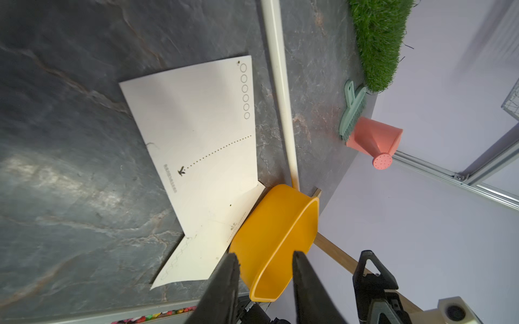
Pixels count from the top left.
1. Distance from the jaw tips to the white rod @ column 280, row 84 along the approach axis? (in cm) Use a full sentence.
The remaining forward travel before the fingers are even with the white rod @ column 280, row 84 is 13 cm.
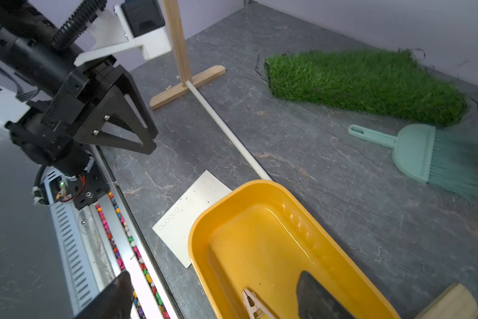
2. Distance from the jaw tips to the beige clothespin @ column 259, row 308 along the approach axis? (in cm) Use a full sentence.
The remaining forward travel before the fingers are even with the beige clothespin @ column 259, row 308 is 11 cm.
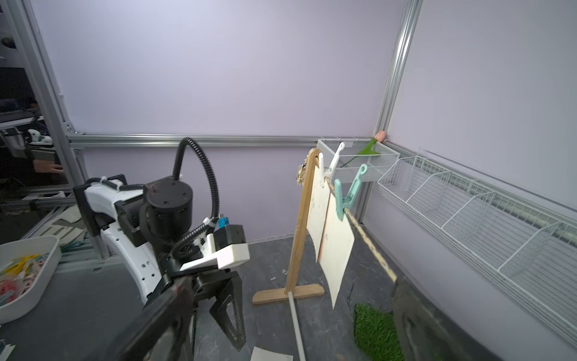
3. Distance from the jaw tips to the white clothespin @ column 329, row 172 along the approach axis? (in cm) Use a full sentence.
The remaining forward travel before the fingers are even with the white clothespin @ column 329, row 172 is 25 cm.
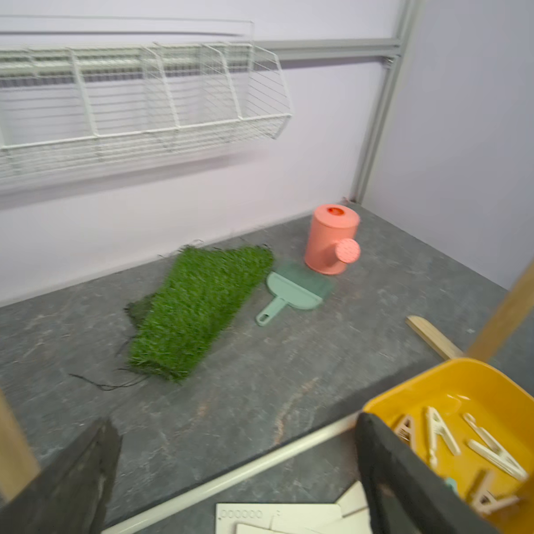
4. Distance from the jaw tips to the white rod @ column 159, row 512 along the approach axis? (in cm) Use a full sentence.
The remaining forward travel before the fingers are even with the white rod @ column 159, row 512 is 12 cm.
